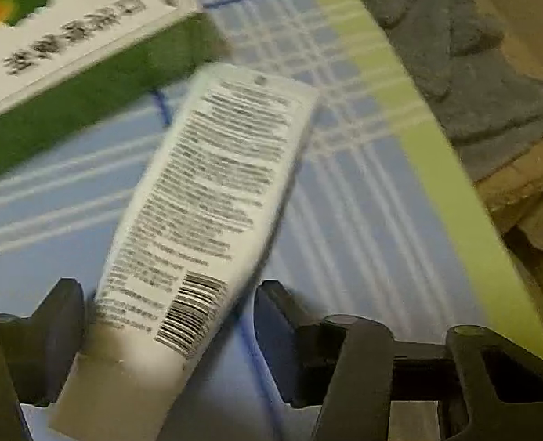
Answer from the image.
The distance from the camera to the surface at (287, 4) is 22.5 cm.
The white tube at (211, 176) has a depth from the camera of 18.1 cm.
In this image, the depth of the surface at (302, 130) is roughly 19.9 cm.
